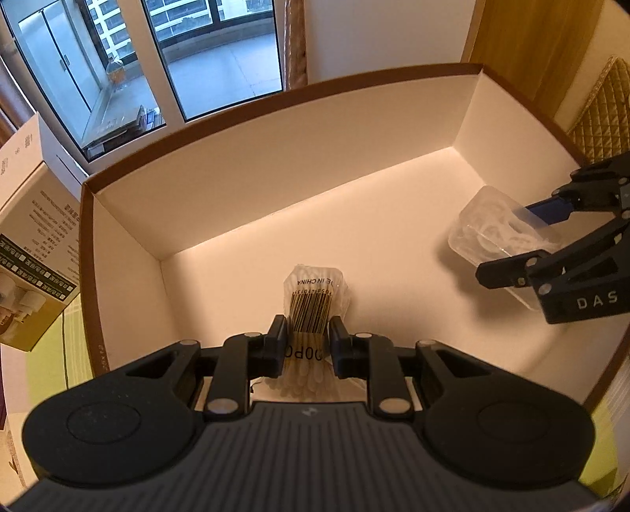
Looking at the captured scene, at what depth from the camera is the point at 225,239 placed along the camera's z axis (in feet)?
0.822

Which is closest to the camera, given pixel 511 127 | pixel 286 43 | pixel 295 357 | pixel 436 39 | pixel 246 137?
pixel 295 357

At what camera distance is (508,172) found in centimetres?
23.5

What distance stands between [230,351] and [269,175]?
6.27 inches

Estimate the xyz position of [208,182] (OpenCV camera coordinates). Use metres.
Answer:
(-0.071, -0.049, 0.196)

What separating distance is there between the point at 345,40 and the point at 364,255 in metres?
0.773

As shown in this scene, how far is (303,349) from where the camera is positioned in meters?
0.138

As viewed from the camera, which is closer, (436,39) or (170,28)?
(436,39)

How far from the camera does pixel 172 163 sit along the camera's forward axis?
0.546 ft

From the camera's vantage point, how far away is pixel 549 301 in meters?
0.098

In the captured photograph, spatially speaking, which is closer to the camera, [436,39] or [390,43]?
[436,39]

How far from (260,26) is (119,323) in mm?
2893

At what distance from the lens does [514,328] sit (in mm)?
203

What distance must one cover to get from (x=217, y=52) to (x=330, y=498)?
2.734 m

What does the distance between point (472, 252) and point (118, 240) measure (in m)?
0.238

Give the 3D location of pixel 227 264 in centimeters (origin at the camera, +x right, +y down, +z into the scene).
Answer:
(-6.8, 1.1, 24.0)

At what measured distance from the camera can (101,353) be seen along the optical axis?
103 millimetres

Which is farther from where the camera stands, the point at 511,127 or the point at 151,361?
the point at 511,127

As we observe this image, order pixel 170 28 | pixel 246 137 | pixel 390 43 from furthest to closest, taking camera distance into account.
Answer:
pixel 170 28 → pixel 390 43 → pixel 246 137

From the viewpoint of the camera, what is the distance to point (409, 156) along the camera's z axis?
279 millimetres

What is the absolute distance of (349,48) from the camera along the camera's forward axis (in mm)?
697

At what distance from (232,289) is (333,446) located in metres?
0.193

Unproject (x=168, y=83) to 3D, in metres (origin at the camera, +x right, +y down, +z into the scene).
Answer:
(-0.654, -0.776, 1.085)
